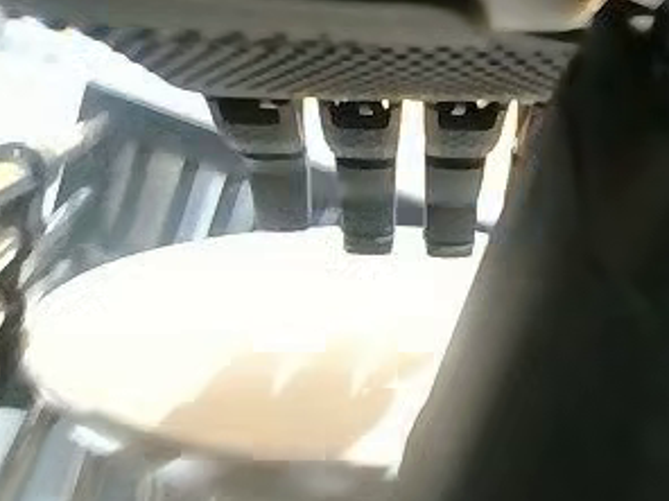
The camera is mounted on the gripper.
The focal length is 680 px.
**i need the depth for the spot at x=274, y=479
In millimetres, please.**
140

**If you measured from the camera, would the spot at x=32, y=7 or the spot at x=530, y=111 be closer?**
spot at x=32, y=7

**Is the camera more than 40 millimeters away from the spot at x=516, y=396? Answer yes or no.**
Yes.

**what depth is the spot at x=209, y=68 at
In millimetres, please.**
82

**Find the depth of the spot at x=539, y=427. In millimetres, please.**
58

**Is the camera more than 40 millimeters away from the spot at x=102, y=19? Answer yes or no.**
Yes.

